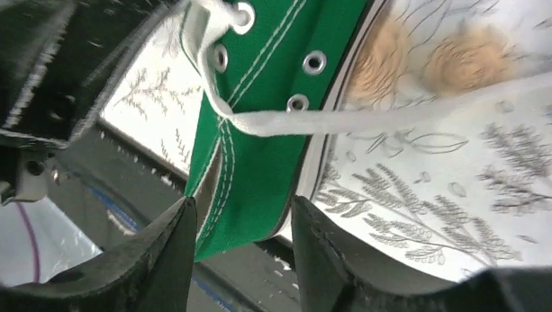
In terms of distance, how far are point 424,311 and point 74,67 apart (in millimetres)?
125

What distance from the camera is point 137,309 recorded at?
0.219ft

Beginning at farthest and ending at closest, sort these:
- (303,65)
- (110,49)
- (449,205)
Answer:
1. (449,205)
2. (303,65)
3. (110,49)

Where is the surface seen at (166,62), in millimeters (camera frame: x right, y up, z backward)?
(-74, 63, -256)

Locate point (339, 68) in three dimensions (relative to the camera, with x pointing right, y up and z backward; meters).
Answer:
(0.025, 0.035, -0.158)

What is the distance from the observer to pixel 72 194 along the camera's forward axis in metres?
0.376

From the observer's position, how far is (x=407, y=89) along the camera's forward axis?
0.553ft

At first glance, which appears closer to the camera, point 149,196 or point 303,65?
point 303,65

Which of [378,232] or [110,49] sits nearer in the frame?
[110,49]

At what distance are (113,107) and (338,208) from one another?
0.678 feet

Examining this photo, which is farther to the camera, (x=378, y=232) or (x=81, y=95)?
(x=378, y=232)

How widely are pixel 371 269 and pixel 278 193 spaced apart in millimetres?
97

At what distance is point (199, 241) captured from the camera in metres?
0.166

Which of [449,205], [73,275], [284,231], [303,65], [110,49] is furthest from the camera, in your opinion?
[284,231]

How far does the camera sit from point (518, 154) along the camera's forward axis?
15.0 centimetres

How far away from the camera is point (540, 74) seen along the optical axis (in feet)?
0.463

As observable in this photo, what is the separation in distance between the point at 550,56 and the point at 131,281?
149 mm

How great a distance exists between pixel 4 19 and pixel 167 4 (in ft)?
0.145

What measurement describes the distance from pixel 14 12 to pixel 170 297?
8.6cm

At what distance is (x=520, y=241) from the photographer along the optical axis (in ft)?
0.513

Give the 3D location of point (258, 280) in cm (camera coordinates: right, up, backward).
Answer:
(-1.1, -7.8, -24.6)

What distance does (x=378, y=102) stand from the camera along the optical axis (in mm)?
177

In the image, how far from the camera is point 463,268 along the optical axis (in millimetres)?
171
